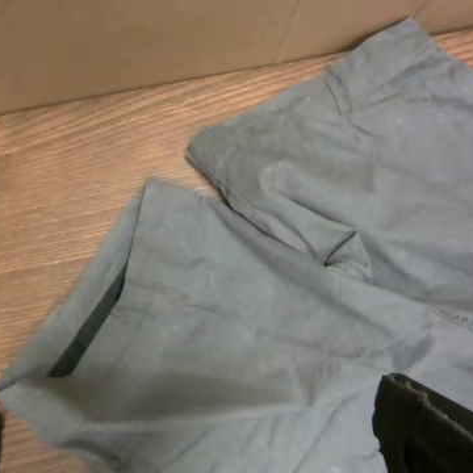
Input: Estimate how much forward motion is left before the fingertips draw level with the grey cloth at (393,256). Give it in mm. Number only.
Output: 271
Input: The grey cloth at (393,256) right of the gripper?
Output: yes
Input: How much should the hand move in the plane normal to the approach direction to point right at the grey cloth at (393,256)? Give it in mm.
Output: right by 200; down by 114
